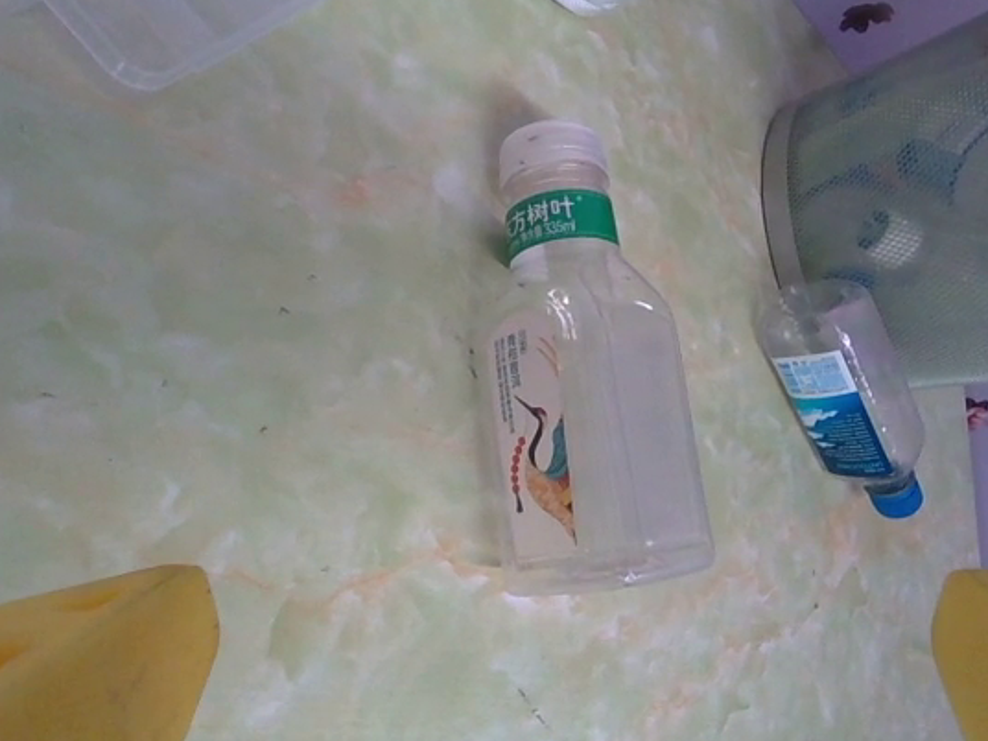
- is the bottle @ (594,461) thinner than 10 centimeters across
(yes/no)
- yes
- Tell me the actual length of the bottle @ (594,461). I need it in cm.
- about 16.0 centimeters
